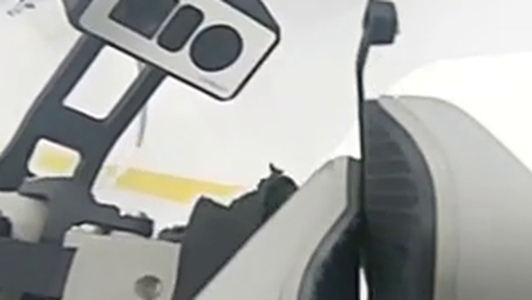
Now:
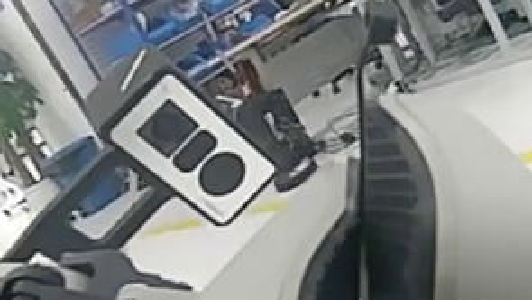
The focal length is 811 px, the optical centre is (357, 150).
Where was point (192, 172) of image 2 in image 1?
[181, 50]
